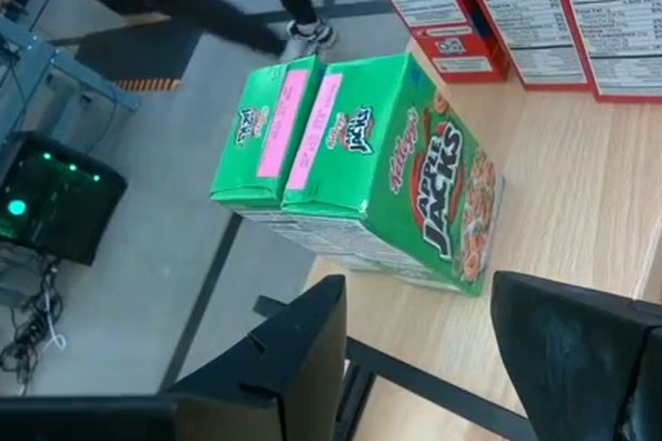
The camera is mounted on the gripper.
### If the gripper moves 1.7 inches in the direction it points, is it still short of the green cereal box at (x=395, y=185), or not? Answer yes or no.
yes

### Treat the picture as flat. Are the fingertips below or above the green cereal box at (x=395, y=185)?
below

